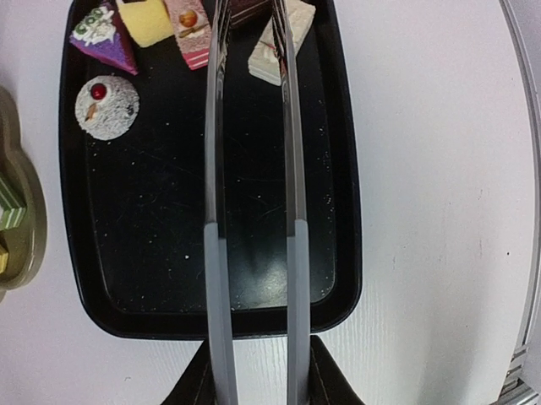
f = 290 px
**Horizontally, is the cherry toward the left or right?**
left

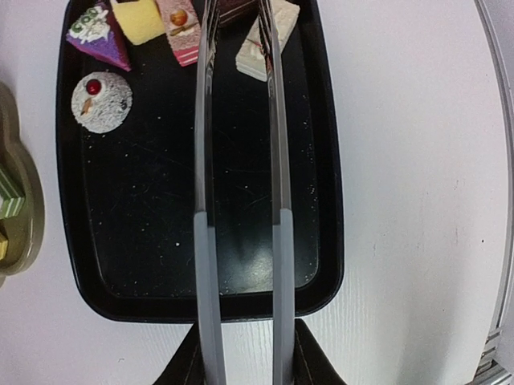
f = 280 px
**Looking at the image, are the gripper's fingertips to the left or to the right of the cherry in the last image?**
right

